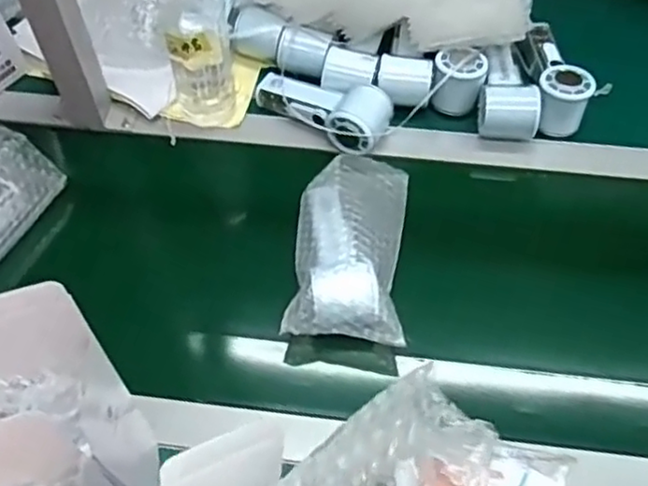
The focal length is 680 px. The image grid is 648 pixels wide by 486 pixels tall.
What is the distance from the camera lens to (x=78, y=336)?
0.404 meters

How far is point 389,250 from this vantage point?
2.099 feet

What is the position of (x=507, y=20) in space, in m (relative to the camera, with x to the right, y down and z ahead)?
(0.195, -0.237, 0.724)

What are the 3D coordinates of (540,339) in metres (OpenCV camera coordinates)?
(0.472, 0.211, 1.483)

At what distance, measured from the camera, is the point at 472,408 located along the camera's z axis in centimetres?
58.7

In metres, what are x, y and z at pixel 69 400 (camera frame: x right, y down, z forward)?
(-0.155, 0.096, 0.413)

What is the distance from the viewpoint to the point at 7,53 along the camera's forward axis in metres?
0.781

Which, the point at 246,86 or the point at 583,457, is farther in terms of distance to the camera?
the point at 246,86

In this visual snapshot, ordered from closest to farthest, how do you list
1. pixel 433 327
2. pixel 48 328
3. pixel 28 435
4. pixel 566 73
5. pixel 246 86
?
pixel 28 435 < pixel 48 328 < pixel 566 73 < pixel 246 86 < pixel 433 327

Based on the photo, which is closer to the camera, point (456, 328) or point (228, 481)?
point (228, 481)

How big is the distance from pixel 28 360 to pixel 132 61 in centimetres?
46.7

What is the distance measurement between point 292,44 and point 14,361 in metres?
0.492

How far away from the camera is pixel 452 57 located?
0.746 metres

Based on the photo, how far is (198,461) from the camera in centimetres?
34.0

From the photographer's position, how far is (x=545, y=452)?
1.844 ft

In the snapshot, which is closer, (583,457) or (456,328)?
(583,457)

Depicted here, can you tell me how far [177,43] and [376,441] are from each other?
509 mm

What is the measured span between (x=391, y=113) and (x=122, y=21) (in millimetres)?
329

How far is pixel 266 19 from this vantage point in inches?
31.26

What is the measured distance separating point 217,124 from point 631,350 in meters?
1.183

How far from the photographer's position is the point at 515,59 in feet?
2.649

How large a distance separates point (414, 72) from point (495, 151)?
12.6 cm

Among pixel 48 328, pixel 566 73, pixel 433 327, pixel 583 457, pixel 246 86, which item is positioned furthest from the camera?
pixel 433 327
